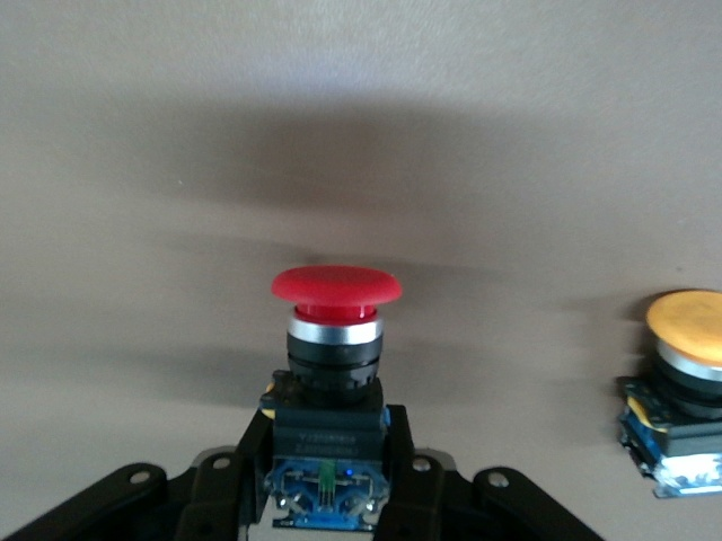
1. To slide the red-capped button at column 329, row 293 horizontally in the image until it touches the yellow button at column 685, row 318, which way does the red-capped button at column 329, row 293 move, right or left?
Right
2. If the red-capped button at column 329, row 293 is struck on the side facing toward the yellow button at column 685, row 318, which way does it get knocked from the camera's view, right or left?
Left
